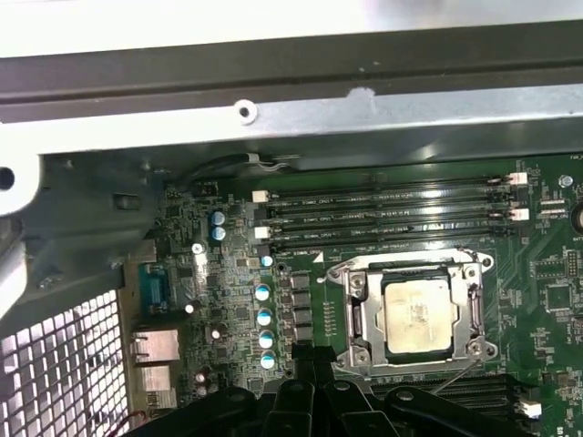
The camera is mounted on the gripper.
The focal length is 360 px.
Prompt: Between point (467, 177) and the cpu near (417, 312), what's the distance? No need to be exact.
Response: It comes to 9 centimeters.

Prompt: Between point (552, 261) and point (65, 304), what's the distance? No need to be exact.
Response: It comes to 27 centimeters.

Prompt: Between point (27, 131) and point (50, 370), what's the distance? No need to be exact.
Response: It comes to 10 centimeters.

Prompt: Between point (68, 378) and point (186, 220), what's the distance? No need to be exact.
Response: It comes to 11 centimeters.

